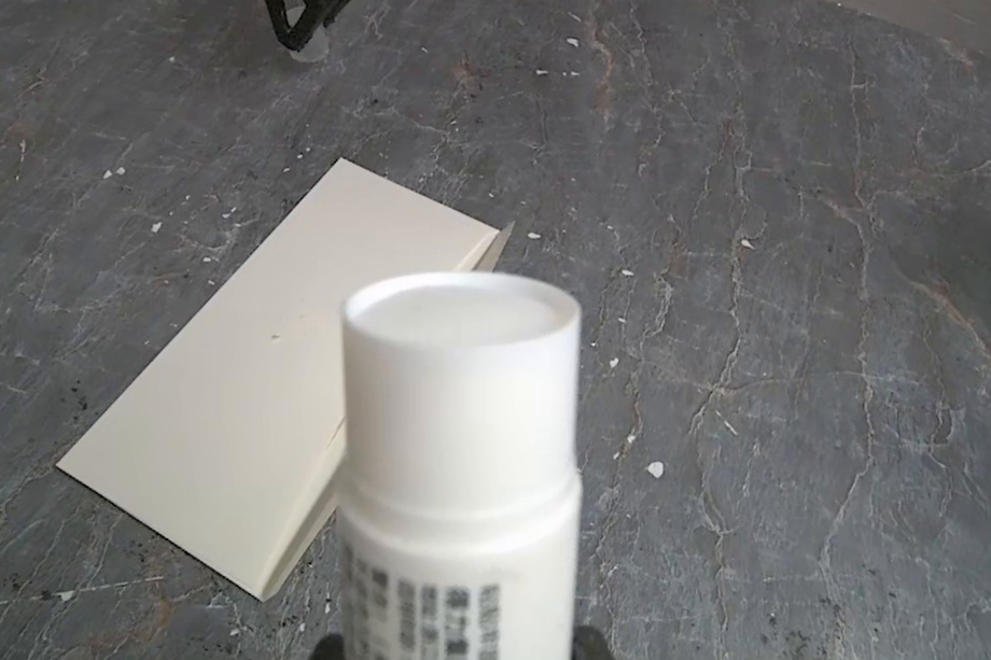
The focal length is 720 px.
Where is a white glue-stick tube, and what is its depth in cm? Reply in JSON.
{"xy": [458, 477], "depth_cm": 6.3}
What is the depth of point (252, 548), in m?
0.297
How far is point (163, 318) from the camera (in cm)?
36.5
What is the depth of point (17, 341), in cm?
35.1
